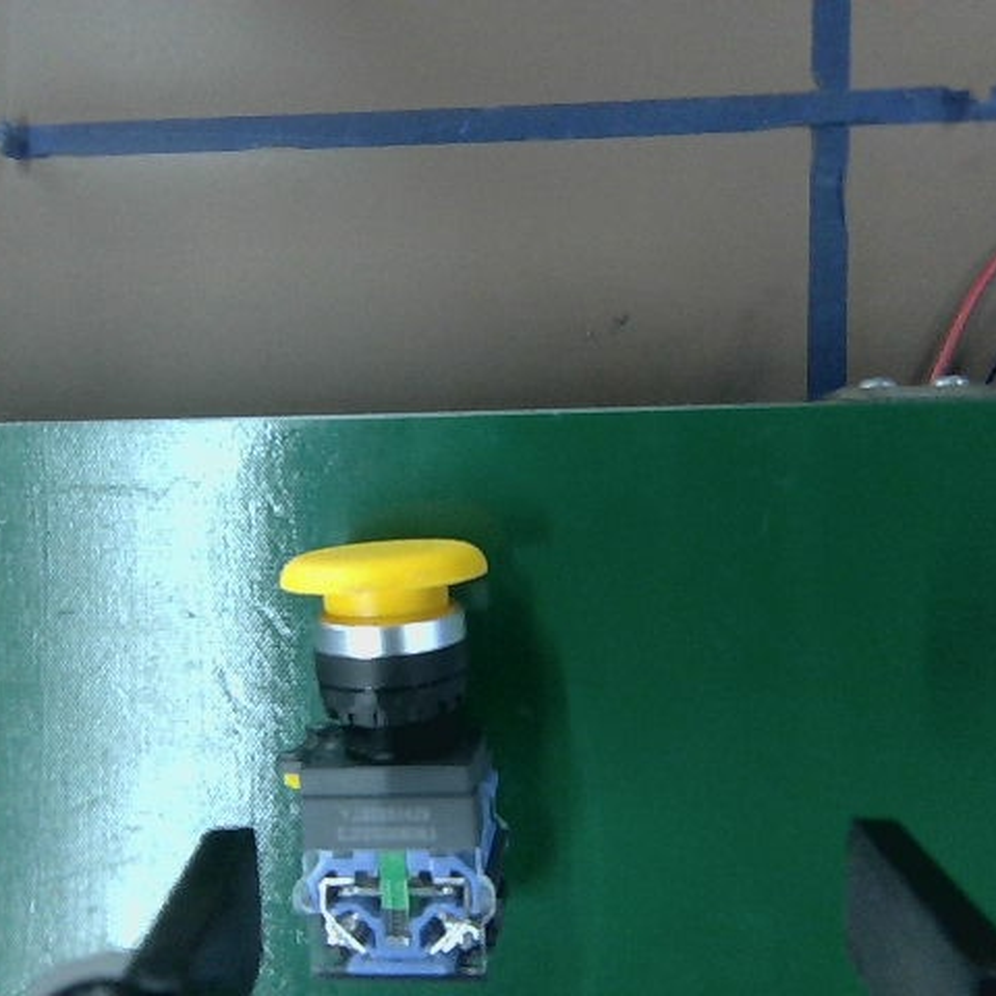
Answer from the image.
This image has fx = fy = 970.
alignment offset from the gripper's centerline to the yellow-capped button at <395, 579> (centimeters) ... left: 2.7 / up: 4.1
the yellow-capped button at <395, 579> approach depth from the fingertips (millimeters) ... 21
